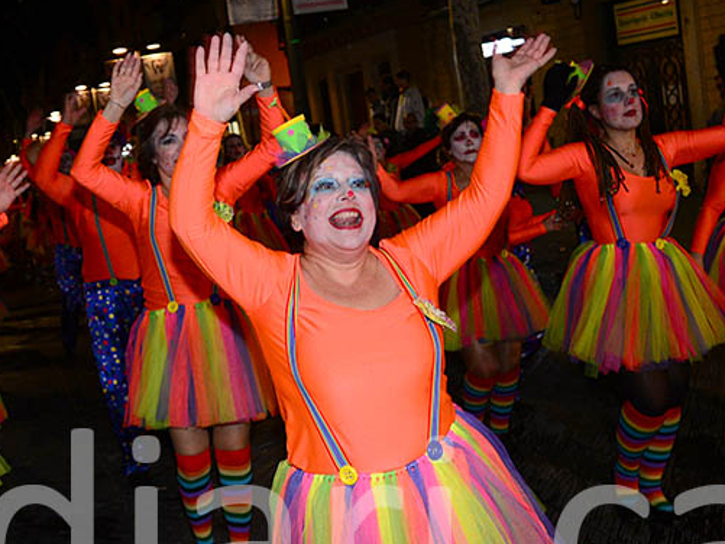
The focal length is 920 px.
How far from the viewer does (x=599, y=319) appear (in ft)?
16.0

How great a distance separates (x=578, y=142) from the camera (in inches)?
191

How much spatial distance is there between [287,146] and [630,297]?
253cm

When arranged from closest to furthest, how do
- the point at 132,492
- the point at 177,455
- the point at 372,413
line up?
the point at 372,413, the point at 177,455, the point at 132,492

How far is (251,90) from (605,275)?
2.60 m

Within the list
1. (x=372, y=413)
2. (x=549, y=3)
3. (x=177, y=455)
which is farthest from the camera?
(x=549, y=3)

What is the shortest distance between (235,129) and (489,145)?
27903 millimetres

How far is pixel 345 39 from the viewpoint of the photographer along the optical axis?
29793 mm

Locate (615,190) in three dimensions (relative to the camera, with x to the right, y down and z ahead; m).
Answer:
(1.27, -0.41, 4.82)

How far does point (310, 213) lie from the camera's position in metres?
2.83

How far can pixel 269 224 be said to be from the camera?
787cm

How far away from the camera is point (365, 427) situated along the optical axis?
271 cm

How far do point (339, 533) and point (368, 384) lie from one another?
0.44m

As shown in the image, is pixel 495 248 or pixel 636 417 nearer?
pixel 636 417

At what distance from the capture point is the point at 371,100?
20197 mm

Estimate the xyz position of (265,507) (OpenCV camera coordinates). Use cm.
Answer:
(-57, 138, 537)

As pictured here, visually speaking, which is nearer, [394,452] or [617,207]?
[394,452]

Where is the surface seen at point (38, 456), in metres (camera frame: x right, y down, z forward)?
(-2.44, 1.40, 6.69)

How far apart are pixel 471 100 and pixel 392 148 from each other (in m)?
1.27

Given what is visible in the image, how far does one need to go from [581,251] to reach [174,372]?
2.33 m

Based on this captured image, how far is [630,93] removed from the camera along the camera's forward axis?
4.89 m

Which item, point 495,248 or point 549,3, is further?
point 549,3

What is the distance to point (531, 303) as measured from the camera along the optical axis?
5961 mm
